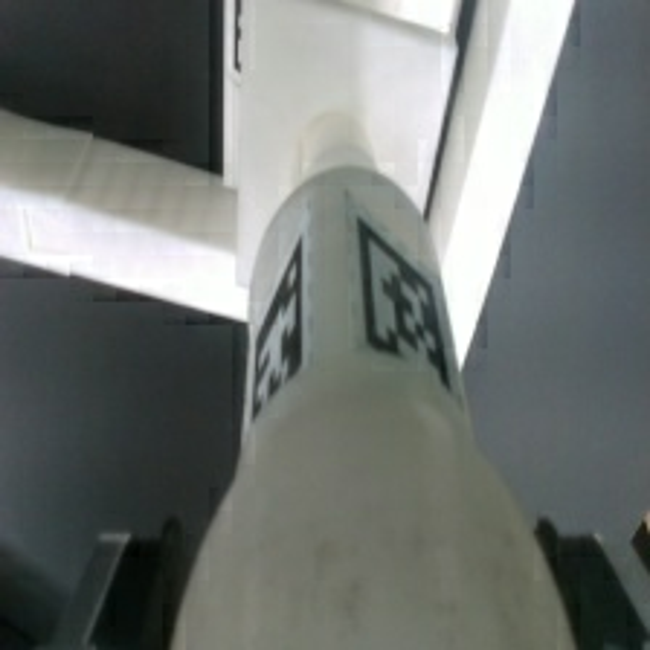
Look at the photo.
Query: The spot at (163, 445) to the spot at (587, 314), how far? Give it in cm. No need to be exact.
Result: 24 cm
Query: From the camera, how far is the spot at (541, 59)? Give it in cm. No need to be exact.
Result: 15 cm
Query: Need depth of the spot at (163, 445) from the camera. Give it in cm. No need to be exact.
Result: 27 cm
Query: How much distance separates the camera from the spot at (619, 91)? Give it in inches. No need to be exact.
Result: 7 in
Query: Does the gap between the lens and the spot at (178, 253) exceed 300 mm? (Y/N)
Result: N
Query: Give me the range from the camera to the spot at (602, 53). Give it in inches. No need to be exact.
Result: 7 in
